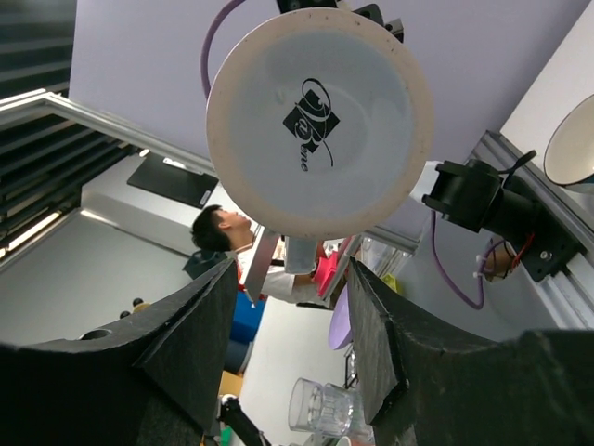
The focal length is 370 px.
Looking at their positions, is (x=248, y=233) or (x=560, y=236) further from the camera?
(x=248, y=233)

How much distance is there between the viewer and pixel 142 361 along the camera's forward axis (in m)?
0.063

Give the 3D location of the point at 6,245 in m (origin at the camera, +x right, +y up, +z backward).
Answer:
(-2.401, -0.196, -2.904)

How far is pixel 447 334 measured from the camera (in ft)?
0.238

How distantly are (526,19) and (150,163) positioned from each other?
35.36 inches

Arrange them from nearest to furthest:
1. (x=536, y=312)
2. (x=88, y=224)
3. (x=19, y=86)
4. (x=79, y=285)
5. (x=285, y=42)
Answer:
(x=285, y=42) < (x=536, y=312) < (x=19, y=86) < (x=79, y=285) < (x=88, y=224)

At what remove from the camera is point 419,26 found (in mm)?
663

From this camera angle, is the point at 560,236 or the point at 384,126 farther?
the point at 560,236

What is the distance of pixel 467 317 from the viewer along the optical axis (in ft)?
1.886

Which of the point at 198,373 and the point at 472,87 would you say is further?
the point at 472,87

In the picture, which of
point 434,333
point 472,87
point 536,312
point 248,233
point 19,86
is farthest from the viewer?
point 19,86

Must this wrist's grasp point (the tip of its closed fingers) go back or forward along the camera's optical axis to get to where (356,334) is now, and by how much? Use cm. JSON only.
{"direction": "back", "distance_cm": 3.4}

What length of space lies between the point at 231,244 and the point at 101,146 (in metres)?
2.496

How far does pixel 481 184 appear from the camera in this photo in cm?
46.3

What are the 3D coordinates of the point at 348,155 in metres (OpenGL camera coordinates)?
(0.014, 0.020, -0.113)

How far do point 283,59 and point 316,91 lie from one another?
1.3 centimetres

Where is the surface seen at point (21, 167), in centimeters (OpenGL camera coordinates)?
(-212.1, 40.2, -270.8)

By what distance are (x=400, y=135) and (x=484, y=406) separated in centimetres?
8.4

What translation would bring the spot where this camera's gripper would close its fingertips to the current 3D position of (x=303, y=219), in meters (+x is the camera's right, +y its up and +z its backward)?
(0.005, 0.019, 0.040)

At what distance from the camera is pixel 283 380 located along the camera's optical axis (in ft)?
7.151

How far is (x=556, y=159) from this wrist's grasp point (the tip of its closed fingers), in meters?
0.413

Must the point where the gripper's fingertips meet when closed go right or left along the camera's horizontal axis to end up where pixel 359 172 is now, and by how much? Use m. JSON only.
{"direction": "right", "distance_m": 0.022}

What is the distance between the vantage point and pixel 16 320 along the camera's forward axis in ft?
8.597

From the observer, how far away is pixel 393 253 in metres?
1.027

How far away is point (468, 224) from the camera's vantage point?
18.97 inches

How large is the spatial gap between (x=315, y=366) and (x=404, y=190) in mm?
2263

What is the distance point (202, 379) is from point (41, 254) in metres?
3.623
